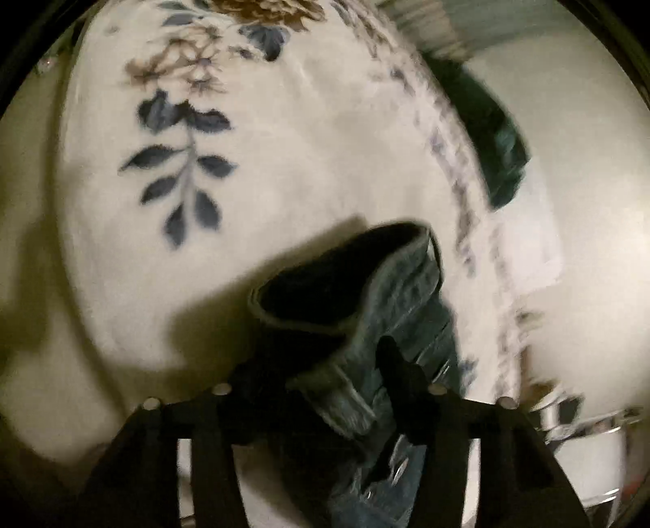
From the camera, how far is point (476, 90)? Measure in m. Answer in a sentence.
Point (476, 90) appears at a camera distance of 0.825 meters.
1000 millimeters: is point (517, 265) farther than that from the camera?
yes
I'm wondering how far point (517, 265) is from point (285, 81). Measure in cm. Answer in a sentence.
The actual distance between point (285, 81) and point (517, 265) is close to 197.4 centimeters.
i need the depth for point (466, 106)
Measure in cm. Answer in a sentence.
From the lens, point (466, 106) is about 79.4 centimeters away.
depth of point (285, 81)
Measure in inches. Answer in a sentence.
Point (285, 81) lies at roughly 4.4 inches from the camera.
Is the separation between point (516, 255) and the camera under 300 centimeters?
yes
